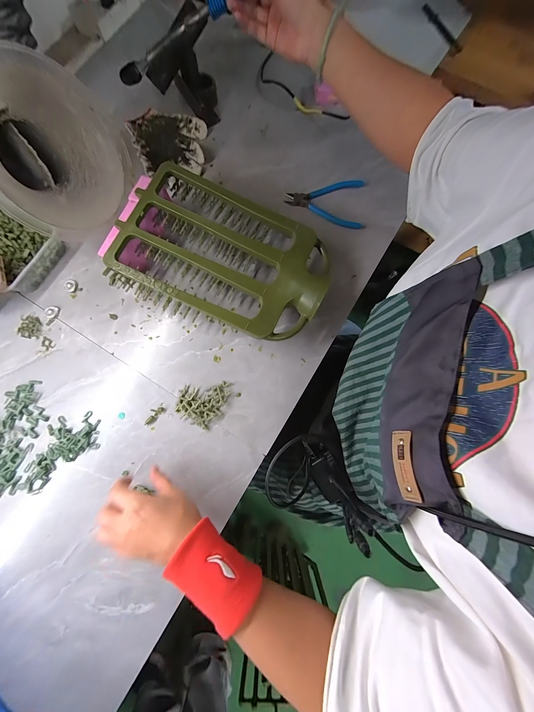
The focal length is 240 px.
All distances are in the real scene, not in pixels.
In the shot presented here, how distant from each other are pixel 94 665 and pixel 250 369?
475 mm

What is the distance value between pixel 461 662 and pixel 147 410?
42.7cm

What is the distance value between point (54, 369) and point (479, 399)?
59.5 centimetres

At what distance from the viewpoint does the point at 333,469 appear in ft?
1.37

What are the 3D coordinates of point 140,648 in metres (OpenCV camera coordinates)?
(-0.182, 0.419, 0.347)

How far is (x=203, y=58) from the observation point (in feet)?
2.06

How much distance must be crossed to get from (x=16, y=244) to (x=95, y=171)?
0.20 m

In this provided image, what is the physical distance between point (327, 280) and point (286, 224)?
127 mm

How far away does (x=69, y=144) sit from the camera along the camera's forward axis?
1.400ft

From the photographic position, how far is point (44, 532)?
0.38 metres

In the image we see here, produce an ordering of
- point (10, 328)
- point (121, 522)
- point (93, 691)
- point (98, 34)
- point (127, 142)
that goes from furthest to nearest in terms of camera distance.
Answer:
point (98, 34) > point (127, 142) > point (10, 328) > point (93, 691) > point (121, 522)

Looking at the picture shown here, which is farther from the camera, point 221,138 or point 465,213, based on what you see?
point 221,138

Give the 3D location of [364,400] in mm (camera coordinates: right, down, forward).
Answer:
(150, 69, 373)

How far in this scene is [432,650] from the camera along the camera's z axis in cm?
18.1

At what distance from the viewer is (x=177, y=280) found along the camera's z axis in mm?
451

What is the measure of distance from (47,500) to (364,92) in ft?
2.58

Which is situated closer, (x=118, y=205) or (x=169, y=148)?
(x=118, y=205)

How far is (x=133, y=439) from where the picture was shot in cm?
39.9

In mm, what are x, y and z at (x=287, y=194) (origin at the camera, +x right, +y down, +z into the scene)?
(40, -317, 475)

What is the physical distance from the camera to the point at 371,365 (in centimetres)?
35.9

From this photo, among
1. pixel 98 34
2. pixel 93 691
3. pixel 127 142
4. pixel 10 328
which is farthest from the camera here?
pixel 98 34

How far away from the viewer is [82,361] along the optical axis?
16.77 inches

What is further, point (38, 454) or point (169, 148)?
point (169, 148)
